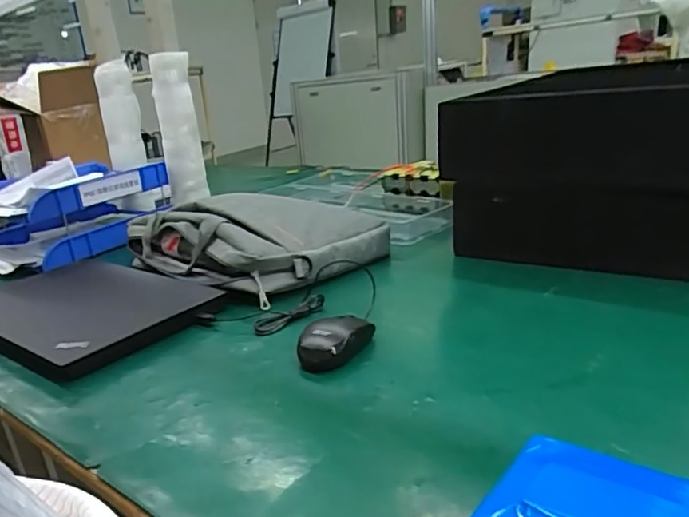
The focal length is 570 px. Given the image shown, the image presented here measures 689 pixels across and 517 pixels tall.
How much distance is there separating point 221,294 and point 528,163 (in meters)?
0.450

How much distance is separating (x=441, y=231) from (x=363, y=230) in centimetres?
21.4

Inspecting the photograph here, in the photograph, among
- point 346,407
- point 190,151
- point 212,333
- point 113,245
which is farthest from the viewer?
point 190,151

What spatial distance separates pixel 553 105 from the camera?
0.746 metres

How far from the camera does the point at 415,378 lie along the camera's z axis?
0.574 metres

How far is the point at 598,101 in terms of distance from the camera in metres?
0.726

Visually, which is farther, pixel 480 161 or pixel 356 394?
pixel 480 161

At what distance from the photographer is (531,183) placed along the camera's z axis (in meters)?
0.824

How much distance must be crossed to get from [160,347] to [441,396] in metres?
0.339

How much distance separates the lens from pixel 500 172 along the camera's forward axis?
84.6 centimetres

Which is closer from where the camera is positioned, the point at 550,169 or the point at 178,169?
the point at 550,169

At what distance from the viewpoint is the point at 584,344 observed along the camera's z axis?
63.5cm

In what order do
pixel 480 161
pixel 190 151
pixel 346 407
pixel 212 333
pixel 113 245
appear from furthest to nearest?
1. pixel 190 151
2. pixel 113 245
3. pixel 480 161
4. pixel 212 333
5. pixel 346 407

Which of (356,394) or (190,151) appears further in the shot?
(190,151)

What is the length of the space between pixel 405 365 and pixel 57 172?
37.77 inches

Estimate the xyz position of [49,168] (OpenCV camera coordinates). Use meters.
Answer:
(-0.644, -0.199, 1.188)

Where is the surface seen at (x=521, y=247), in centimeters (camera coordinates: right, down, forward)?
(25.8, -1.4, 88.6)

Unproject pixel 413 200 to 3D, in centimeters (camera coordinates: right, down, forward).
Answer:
(13.8, -11.7, 121.0)

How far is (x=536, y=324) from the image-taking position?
0.705 meters

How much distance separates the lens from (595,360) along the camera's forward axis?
60.0 cm

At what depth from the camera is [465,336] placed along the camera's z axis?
0.687 metres

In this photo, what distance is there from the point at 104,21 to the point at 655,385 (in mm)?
1160

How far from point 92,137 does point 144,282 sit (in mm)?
877
